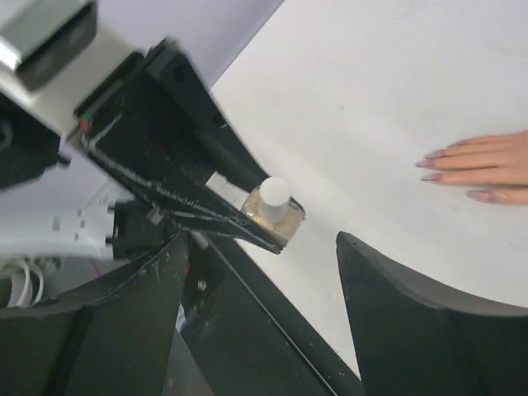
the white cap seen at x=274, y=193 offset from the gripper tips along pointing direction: 2.2 centimeters
